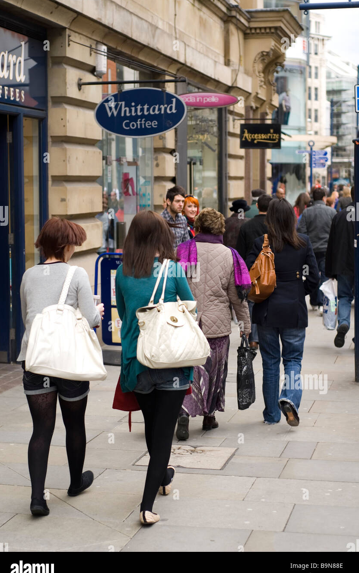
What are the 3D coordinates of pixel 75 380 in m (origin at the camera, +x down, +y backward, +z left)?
(0.54, -8.69, 0.59)

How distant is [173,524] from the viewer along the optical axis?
838 centimetres

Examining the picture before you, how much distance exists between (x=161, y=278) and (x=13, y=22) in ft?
26.9

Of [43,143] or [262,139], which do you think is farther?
[262,139]

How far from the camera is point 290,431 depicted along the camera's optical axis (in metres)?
12.2

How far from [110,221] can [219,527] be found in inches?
539

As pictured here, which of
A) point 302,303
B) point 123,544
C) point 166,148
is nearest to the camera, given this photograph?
point 123,544

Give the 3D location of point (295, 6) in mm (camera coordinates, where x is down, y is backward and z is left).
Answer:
(-10678, -58048, -4410)

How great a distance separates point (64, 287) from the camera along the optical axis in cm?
853

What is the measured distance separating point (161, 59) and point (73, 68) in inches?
249

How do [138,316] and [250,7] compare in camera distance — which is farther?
[250,7]

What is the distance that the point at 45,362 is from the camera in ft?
27.3

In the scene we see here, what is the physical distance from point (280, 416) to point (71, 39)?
681 cm

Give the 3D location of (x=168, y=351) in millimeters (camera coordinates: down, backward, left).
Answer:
(349, -8203, 60)

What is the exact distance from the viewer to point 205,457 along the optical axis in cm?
1083

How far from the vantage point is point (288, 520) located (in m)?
8.44

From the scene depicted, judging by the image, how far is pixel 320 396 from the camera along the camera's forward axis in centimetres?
1447

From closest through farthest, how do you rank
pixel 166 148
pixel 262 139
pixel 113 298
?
1. pixel 113 298
2. pixel 166 148
3. pixel 262 139

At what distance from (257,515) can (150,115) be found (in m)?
9.80

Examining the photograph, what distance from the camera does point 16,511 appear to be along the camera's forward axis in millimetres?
8819

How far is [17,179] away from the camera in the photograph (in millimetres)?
16864

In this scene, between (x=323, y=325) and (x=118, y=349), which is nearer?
(x=118, y=349)

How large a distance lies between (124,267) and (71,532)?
1498mm
